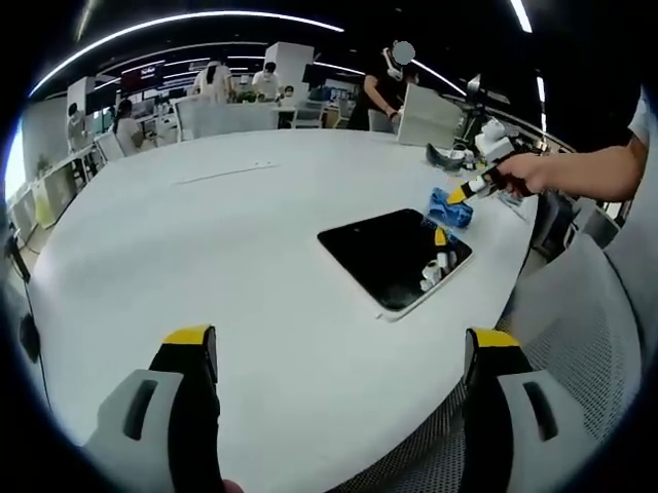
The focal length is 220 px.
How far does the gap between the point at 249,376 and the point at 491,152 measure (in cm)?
48.8

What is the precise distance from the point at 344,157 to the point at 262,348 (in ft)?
2.176

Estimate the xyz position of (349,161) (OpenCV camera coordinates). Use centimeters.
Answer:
(3.7, -27.7, 65.8)

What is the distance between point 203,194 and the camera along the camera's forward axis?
40.1 cm

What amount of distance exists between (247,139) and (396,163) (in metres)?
0.661

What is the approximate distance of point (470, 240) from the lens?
38.4cm

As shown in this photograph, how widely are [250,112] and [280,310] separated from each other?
1.172 m

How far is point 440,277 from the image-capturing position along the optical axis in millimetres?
282

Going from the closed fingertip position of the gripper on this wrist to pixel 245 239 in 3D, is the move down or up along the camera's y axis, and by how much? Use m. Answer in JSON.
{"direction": "up", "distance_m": 0.063}

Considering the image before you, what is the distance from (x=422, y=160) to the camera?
2.872ft

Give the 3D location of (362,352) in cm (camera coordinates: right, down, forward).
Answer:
(2.4, 10.1, 19.3)

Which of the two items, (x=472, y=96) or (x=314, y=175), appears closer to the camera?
(x=314, y=175)

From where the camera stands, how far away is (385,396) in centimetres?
15.8

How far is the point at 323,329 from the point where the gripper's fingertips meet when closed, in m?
0.091

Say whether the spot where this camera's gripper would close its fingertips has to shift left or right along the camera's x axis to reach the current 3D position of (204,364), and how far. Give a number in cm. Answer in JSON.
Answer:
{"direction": "left", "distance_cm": 5.2}

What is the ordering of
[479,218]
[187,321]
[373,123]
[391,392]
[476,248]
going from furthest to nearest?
[373,123] > [479,218] > [476,248] > [187,321] > [391,392]

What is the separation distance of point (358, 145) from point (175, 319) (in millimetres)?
947

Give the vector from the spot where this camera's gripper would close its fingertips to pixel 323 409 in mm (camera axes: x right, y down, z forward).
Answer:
(-9, 84, 21)

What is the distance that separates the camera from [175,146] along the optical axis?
803 mm

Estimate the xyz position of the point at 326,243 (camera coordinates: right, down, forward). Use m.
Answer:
(-0.016, -0.006, 0.308)

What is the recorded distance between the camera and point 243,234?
0.309m

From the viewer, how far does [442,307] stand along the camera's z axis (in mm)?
246

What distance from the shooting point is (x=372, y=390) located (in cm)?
16.3

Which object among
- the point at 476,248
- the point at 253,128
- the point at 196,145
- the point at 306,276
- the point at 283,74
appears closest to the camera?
the point at 306,276

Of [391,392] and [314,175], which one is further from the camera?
[314,175]

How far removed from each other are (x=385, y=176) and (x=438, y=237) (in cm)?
30.6

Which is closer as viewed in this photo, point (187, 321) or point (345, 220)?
point (187, 321)
